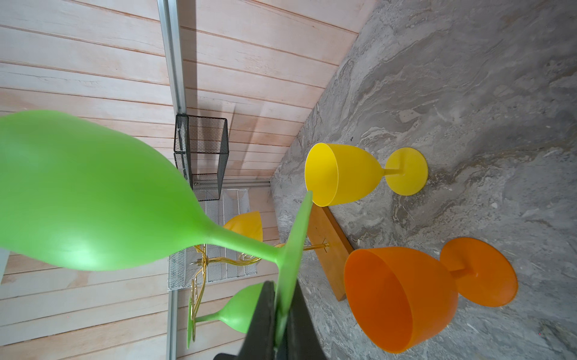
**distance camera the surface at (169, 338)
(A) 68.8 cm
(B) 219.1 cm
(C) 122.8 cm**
A

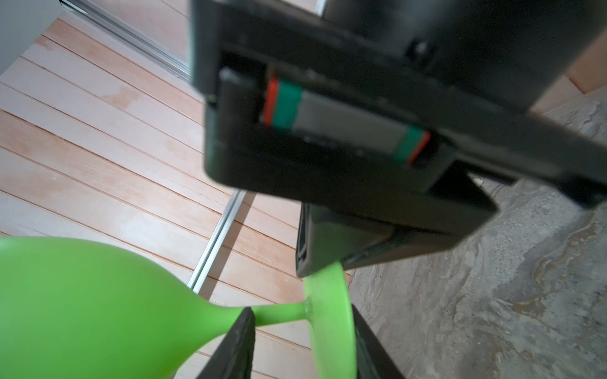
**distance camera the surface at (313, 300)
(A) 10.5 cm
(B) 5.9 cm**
A

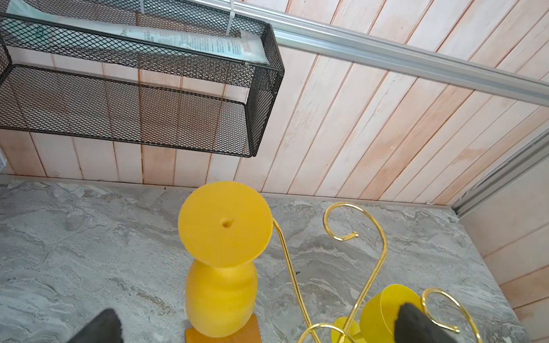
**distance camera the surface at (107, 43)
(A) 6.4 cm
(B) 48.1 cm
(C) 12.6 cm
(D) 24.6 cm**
D

